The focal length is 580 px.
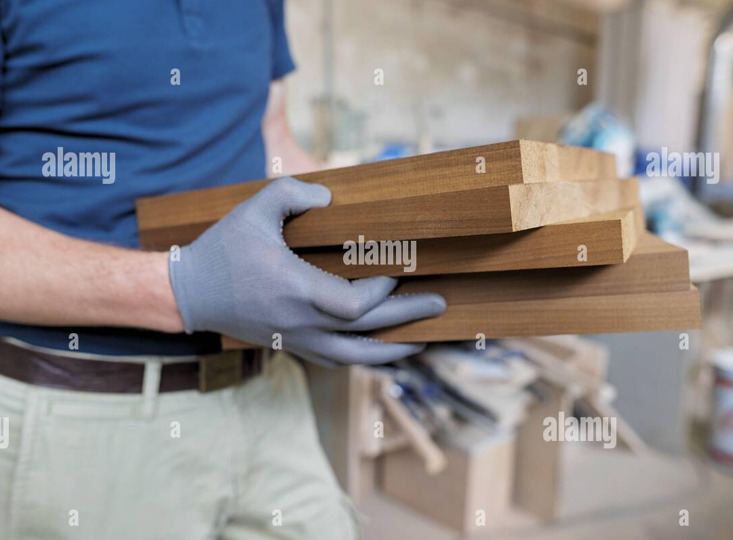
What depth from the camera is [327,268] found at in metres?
0.69

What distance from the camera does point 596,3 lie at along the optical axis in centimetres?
512

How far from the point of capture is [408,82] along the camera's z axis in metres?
3.81

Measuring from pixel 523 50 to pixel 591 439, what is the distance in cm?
339

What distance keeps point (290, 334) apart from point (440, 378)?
3.92ft

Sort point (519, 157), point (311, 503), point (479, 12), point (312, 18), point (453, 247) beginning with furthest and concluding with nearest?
point (479, 12)
point (312, 18)
point (311, 503)
point (453, 247)
point (519, 157)

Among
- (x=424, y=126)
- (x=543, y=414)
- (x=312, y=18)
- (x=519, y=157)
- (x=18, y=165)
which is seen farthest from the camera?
(x=312, y=18)

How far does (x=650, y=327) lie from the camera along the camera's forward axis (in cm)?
57

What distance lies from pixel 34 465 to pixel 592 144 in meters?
1.79

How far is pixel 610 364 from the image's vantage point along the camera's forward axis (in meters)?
2.35

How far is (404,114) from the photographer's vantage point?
385cm

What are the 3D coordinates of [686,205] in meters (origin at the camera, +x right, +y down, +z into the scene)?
(1.66, -0.33, 2.99)

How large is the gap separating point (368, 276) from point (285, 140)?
1.70 feet

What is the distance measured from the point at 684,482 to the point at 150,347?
2.06m

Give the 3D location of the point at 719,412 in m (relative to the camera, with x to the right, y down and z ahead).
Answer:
(1.34, 0.54, 2.17)

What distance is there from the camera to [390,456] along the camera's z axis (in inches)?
75.9

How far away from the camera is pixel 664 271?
0.56 meters

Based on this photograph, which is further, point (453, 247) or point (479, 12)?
point (479, 12)

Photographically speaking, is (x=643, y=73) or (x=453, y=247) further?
(x=643, y=73)

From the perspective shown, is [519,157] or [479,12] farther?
[479,12]

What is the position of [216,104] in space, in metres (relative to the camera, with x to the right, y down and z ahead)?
(-0.21, -0.23, 0.81)

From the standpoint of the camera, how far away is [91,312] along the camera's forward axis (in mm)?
647

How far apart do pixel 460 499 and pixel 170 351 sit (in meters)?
1.24
